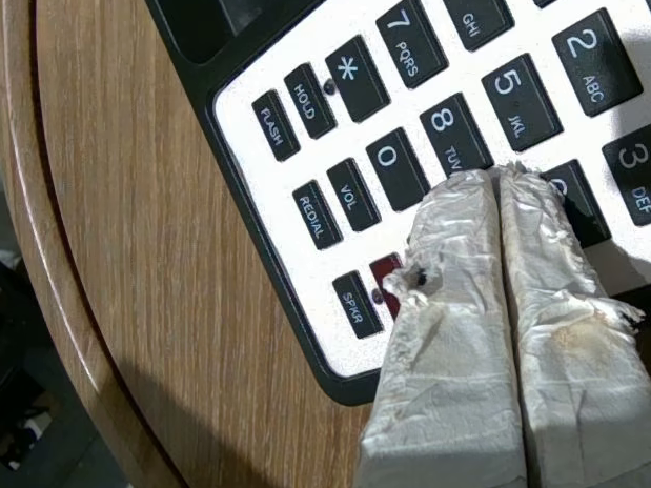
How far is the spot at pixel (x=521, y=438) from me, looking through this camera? Approximately 0.074 meters.
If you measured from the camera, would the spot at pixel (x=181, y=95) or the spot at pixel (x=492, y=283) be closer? The spot at pixel (x=492, y=283) is the nearer one.
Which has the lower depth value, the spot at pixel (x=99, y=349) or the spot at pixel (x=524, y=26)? That's the spot at pixel (x=524, y=26).
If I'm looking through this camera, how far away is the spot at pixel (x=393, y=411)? The depth is 0.079 meters.
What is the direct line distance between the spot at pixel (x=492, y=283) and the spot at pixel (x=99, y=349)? They're about 0.199 meters apart.
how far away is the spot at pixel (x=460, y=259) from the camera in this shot 0.096 meters.
